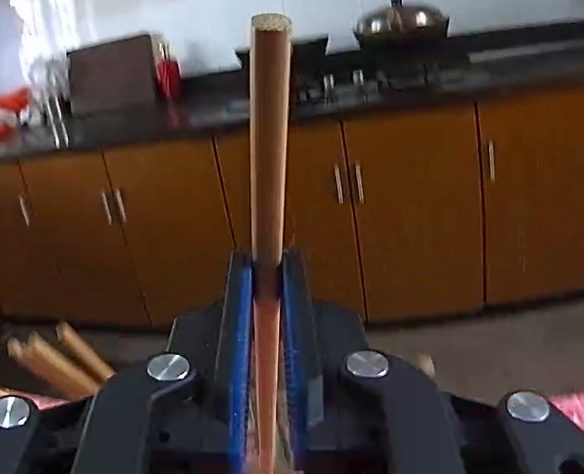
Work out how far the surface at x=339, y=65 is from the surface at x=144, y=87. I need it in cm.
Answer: 81.3 cm.
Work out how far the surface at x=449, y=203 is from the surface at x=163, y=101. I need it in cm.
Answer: 117.0 cm.
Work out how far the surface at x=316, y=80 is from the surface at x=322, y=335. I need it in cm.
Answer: 158.0 cm.
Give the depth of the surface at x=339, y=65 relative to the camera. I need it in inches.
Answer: 65.3 in.
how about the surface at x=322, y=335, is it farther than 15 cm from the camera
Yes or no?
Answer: No.
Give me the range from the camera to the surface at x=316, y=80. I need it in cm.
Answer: 158.6 cm.
